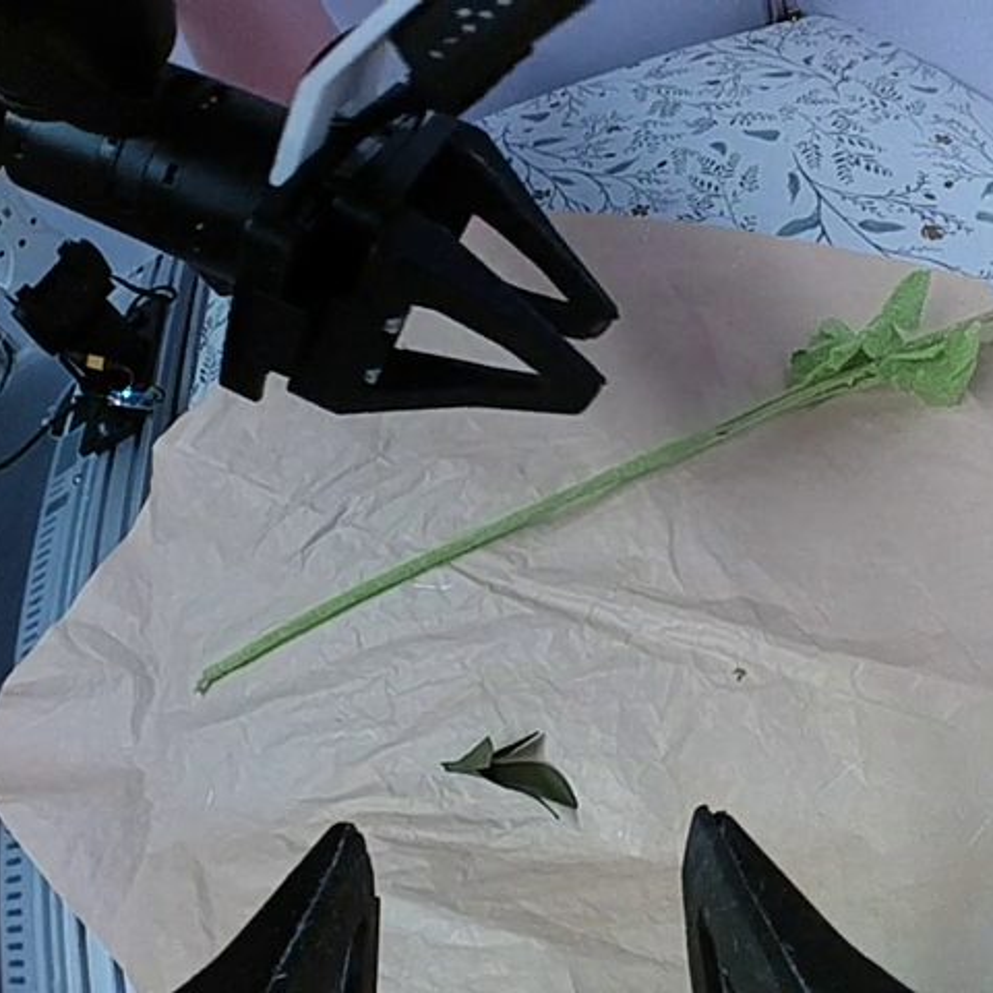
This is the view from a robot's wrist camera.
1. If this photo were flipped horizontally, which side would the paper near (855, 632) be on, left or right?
Left
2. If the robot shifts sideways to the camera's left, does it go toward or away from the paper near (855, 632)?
Away from
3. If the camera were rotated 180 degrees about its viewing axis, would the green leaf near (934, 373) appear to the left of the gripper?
Yes
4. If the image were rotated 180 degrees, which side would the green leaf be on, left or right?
Left
